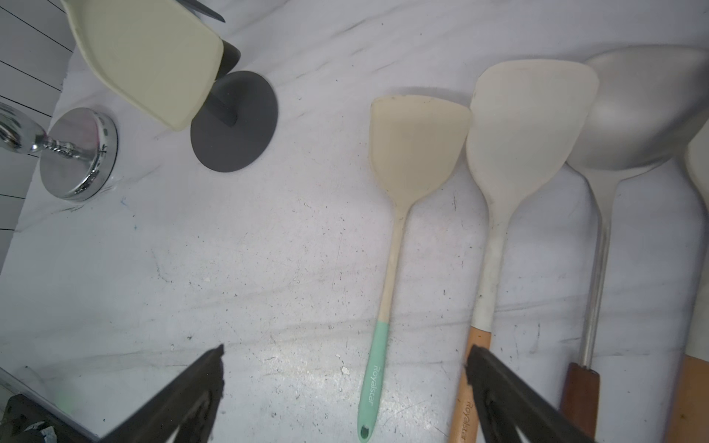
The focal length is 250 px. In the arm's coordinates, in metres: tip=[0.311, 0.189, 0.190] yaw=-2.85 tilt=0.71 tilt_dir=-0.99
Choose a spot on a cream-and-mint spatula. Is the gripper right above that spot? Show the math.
Cream-and-mint spatula: at (417, 145)
Spot straight below the gripper: (383, 311)
Offset right in the image: about 0.040 m
Offset up in the image: about 0.154 m
Image right, in the arm's axes = (cos(yaw), sin(yaw)) = (cos(-2.85), sin(-2.85)) = (-0.958, -0.287)
Image up, in the arm's axes = (-sin(yaw), cos(yaw)) = (0.287, -0.958)
Move = offset right * image right + offset up * image up = 0.040 * (-0.958, -0.287) + 0.154 * (0.287, -0.958) = (0.006, -0.159) m
Goal = tip + move = (0.311, 0.189) + (0.006, -0.159) = (0.317, 0.030) m
Length of the move = sqrt(0.006^2 + (-0.159)^2) = 0.159 m
Lined up (within 0.02 m)? 0.159 >= 0.02, so no
